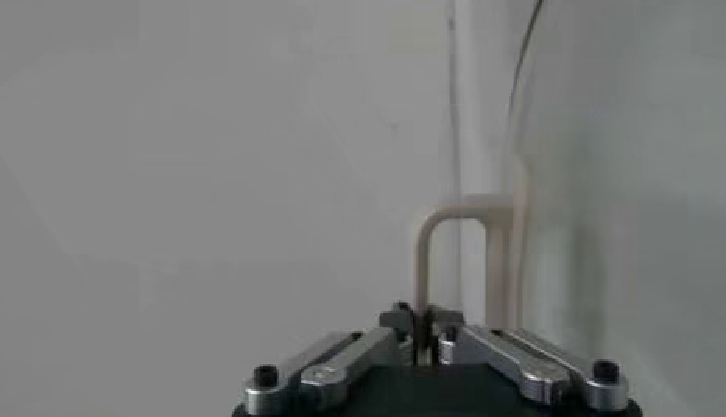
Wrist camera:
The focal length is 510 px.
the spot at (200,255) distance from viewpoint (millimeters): 594
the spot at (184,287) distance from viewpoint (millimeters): 602
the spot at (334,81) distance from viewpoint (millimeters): 555
